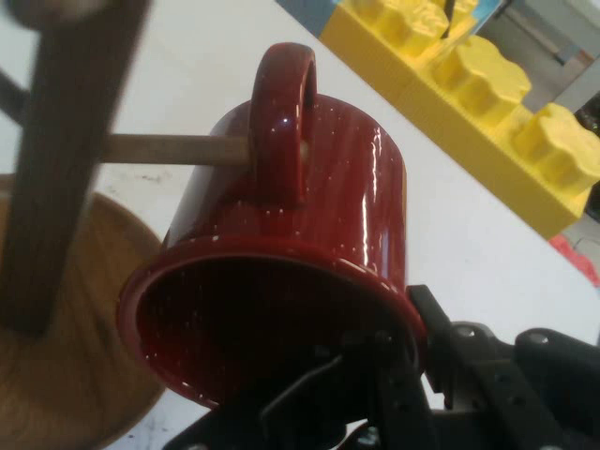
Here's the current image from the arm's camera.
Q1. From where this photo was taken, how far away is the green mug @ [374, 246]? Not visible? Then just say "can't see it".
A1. can't see it

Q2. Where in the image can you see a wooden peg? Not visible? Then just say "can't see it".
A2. [173, 149]

